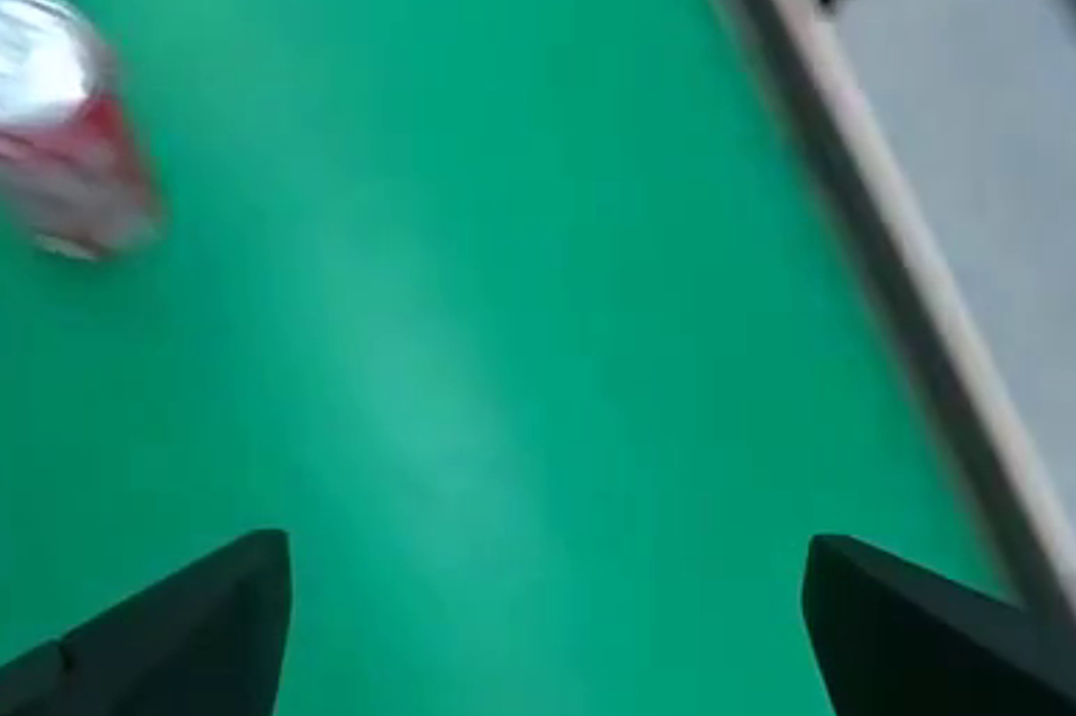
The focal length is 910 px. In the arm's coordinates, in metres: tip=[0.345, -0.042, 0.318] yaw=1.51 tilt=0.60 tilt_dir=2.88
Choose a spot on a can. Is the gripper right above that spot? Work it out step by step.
Can: pixel (23, 118)
Spot straight below the gripper: (398, 606)
Gap right in the image ~ -0.141 m
Gap up in the image ~ 0.162 m
Image right, in the arm's axes = (cos(yaw), sin(yaw)) = (cos(1.51), sin(1.51)) = (0.061, 0.998)
Image up, in the arm's axes = (-sin(yaw), cos(yaw)) = (-0.998, 0.061)
Move = gap right * image right + gap up * image up = -0.141 * (0.061, 0.998) + 0.162 * (-0.998, 0.061) = (-0.170, -0.131) m
Goal = tip + move = (0.345, -0.042) + (-0.170, -0.131) = (0.175, -0.173) m
Distance to move = sqrt((-0.170)**2 + (-0.131)**2) = 0.215 m
Lined up (within 0.02 m)? 0.215 >= 0.02, so no
